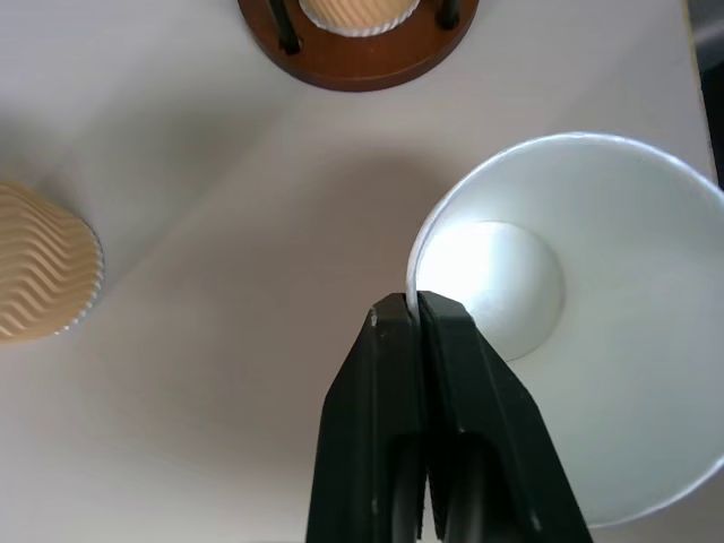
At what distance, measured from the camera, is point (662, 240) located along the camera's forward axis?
0.10 metres

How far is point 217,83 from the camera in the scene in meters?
0.18

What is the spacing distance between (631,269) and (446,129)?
9.2 cm

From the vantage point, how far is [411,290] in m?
0.09

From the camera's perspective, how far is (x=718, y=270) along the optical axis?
0.09 metres

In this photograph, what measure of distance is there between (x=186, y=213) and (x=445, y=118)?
109 mm

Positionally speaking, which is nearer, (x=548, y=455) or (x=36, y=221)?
(x=548, y=455)

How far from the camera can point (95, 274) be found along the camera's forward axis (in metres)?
0.16

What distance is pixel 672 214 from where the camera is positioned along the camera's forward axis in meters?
0.09

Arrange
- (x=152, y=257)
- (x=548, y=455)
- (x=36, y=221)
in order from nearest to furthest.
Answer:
(x=548, y=455) → (x=36, y=221) → (x=152, y=257)

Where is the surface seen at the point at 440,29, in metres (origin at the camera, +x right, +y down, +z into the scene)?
(0.031, -0.096, 0.175)

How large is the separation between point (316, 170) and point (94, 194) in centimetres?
9.0

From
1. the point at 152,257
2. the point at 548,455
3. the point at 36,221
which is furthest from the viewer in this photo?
the point at 152,257

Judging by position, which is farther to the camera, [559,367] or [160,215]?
[160,215]

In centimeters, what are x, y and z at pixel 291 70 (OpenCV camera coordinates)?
(-2.8, -8.0, 17.5)

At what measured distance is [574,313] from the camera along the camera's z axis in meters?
0.14

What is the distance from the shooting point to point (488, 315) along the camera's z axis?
0.14 metres

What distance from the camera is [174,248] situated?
173 millimetres

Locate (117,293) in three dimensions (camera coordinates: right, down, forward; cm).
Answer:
(-9.5, 0.8, 17.2)

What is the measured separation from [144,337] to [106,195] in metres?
0.06

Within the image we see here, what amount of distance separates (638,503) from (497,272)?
0.249ft

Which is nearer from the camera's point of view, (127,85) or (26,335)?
(26,335)
